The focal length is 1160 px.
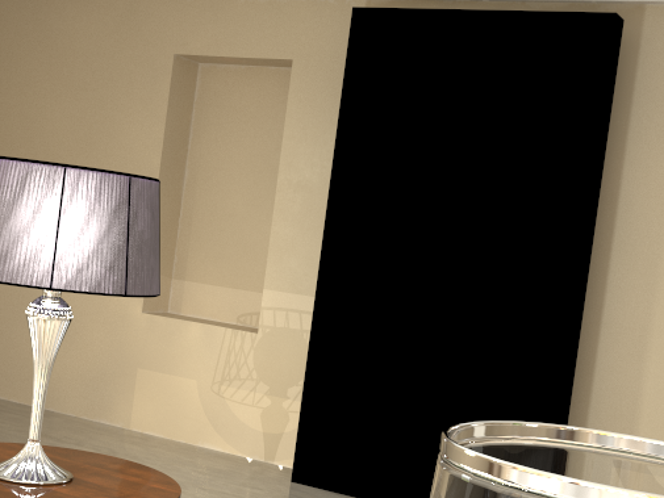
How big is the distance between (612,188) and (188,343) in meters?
2.22

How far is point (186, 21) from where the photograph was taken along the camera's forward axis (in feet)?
19.5

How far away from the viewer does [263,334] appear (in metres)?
5.63

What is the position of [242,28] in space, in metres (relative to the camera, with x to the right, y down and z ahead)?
(-0.44, -1.09, 5.77)

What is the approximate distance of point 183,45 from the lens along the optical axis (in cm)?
593

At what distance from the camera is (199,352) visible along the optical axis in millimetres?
5794

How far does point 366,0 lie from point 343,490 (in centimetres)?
226

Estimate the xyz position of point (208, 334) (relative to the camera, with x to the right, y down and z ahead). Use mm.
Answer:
(-617, 426, 5776)

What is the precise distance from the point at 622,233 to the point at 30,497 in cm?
317

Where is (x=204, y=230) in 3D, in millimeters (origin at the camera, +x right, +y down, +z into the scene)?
(-670, -96, 6092)

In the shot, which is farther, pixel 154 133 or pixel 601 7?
pixel 154 133

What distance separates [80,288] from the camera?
2.32m

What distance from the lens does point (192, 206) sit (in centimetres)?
613

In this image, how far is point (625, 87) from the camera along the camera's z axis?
4.91 m

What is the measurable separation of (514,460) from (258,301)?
16.7 feet

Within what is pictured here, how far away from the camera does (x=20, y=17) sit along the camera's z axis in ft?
21.1

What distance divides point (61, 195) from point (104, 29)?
159 inches

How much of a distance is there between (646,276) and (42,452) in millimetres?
3015

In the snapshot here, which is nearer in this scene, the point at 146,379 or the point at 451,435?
the point at 451,435

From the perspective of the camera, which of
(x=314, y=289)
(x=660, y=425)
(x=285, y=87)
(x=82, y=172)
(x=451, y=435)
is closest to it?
(x=451, y=435)

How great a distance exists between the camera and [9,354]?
6.35 m

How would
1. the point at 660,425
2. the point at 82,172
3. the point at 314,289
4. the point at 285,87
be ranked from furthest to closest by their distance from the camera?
the point at 285,87 → the point at 314,289 → the point at 660,425 → the point at 82,172

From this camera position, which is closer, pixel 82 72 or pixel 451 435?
pixel 451 435
